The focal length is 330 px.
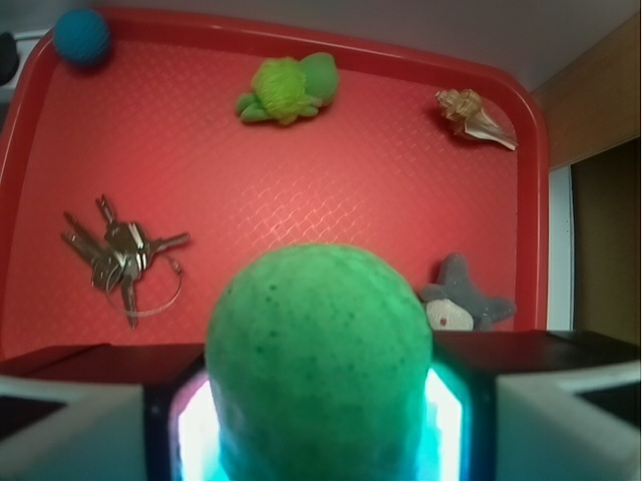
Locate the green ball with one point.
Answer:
[319, 351]

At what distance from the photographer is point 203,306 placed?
0.781ft

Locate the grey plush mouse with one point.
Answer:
(463, 297)

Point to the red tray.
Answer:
[302, 191]
